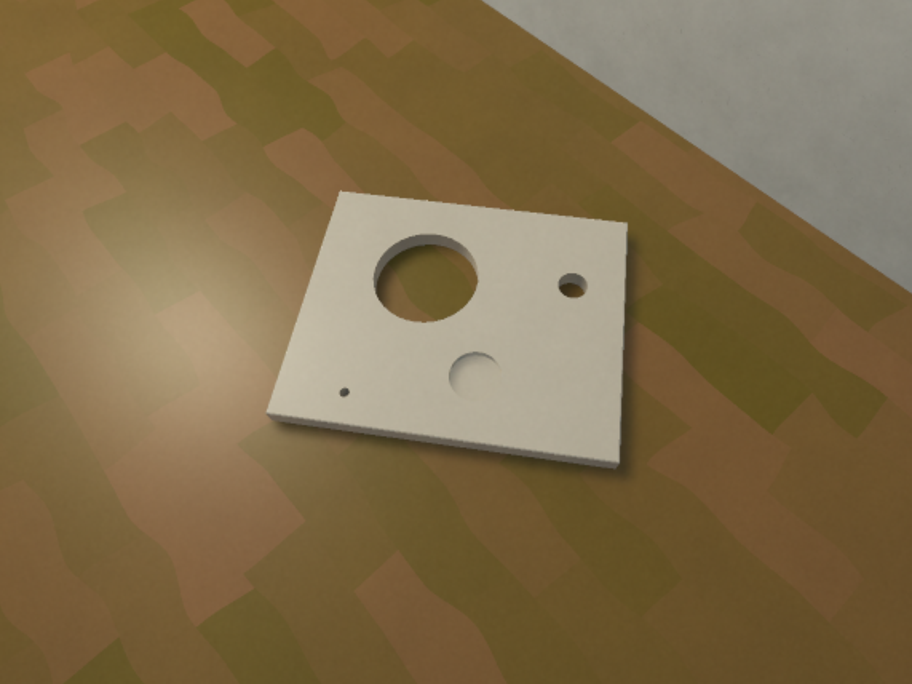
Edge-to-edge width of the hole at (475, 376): 0.024 m
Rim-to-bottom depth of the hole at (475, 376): 0.003 m
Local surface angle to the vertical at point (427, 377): 90 deg
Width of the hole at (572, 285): 0.014 m
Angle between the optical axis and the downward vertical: 27 deg
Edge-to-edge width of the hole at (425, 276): 0.051 m
